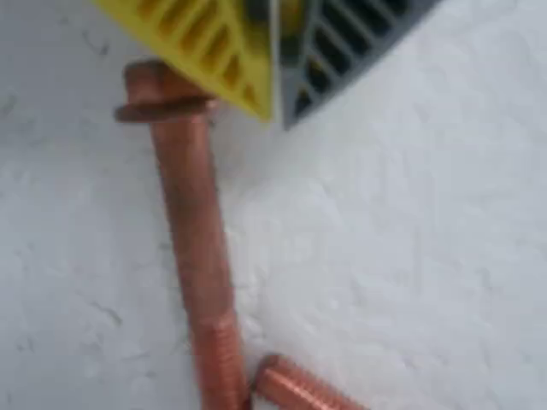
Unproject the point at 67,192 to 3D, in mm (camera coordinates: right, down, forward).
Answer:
(-70, -4, 131)

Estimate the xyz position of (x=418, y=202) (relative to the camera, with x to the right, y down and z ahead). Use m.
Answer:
(0.048, -0.001, 0.128)

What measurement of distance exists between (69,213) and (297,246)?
79 mm

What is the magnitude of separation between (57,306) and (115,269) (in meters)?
0.028

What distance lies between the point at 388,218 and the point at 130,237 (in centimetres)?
8.8

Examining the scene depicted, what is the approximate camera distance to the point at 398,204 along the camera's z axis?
0.128m

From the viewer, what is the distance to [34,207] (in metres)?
0.133

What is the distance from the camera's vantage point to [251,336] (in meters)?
0.142

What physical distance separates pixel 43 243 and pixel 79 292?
0.022m

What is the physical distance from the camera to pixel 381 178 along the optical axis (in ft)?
0.415

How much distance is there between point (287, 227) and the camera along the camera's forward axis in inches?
5.21

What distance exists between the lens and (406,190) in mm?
127

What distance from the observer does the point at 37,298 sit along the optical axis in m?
0.142

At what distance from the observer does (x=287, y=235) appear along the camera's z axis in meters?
0.133

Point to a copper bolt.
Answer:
[192, 239]
